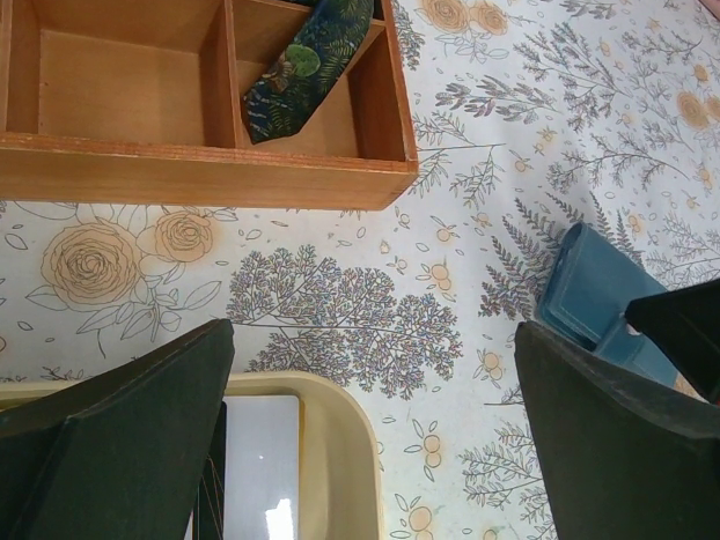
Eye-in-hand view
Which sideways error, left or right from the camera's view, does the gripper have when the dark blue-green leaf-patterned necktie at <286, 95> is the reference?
Right
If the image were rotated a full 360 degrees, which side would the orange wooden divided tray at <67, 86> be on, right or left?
Left
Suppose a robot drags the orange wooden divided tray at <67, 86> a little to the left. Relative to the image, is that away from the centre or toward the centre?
Away from the centre
